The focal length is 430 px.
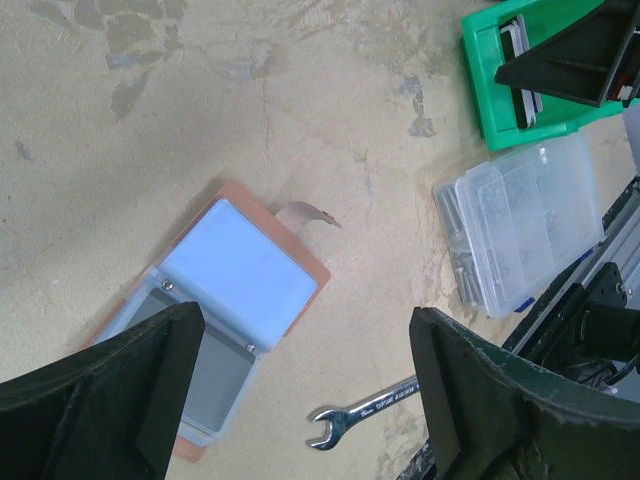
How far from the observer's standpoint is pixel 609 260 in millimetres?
564

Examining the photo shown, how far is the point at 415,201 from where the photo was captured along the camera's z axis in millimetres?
388

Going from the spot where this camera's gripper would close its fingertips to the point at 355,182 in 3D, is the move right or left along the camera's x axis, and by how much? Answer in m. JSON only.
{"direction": "right", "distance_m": 0.034}

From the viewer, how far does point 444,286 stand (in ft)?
1.34

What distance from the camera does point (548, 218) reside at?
424 millimetres

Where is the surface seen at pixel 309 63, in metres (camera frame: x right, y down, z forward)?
(-0.008, -0.134, 0.329)

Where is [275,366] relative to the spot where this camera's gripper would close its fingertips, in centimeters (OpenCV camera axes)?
(-2.8, 6.8, 17.0)

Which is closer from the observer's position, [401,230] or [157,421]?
[157,421]

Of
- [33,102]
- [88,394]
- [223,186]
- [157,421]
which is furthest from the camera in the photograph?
[223,186]

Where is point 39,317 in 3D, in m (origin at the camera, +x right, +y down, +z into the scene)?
(-0.157, 0.043, 0.241)

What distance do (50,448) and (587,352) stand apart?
22.86 inches

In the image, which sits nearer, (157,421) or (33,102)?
(157,421)

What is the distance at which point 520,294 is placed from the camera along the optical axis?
39.9 centimetres

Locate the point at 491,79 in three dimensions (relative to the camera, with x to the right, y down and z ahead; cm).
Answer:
(15.5, -14.5, 38.6)

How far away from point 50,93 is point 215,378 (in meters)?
0.19

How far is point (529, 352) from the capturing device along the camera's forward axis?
1.548ft

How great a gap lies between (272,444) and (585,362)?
400mm

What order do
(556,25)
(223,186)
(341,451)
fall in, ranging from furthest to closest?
1. (556,25)
2. (341,451)
3. (223,186)

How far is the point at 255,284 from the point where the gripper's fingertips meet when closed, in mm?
149

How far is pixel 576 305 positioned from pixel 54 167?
1.790ft

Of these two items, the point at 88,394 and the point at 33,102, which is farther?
the point at 33,102

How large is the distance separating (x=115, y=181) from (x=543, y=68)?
311 mm

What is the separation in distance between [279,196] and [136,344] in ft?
0.73

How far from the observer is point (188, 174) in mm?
283

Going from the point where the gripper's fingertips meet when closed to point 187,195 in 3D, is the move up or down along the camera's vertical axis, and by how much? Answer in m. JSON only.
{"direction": "up", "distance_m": 0.054}

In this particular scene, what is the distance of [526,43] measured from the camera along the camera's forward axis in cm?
37.5

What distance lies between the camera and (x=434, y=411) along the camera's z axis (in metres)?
0.12
